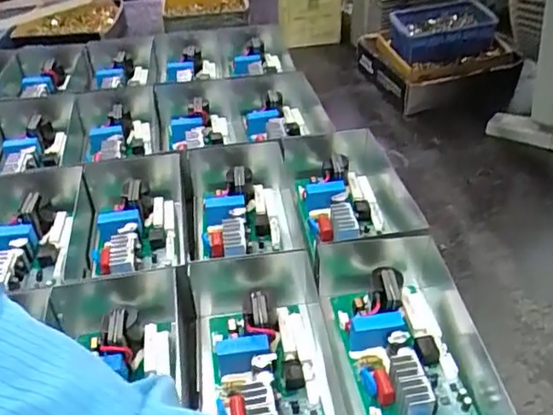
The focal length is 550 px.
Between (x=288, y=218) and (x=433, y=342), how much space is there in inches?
10.67

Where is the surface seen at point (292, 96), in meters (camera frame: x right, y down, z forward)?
(0.023, -0.163, 0.815)

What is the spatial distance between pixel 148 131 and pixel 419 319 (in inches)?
18.12

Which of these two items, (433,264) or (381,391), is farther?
(433,264)

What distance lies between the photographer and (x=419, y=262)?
1.753 feet

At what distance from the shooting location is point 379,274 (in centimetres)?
49.0

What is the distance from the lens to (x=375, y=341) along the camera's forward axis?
1.505ft

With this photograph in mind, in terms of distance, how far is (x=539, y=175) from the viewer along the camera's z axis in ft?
2.335

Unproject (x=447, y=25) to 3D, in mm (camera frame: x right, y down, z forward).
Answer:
(276, -294, 895)

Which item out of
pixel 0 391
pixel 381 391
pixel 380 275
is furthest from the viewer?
pixel 380 275

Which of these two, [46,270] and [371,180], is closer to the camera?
[46,270]

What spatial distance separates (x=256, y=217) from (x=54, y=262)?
0.213 m

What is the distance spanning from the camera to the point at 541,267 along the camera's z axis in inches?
22.77

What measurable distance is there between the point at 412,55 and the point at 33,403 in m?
0.748

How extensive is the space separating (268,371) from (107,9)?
3.061ft

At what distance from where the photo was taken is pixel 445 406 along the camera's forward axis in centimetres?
43.0

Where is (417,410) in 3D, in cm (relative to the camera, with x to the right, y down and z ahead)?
(10.4, 14.9, 40.8)

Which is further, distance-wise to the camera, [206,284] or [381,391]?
[206,284]

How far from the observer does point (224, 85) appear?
811mm

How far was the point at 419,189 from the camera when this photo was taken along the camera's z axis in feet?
2.271

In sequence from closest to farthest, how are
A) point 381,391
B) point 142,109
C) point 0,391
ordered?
1. point 0,391
2. point 381,391
3. point 142,109

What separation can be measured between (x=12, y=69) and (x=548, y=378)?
2.912ft

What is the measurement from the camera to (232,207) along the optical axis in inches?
22.72
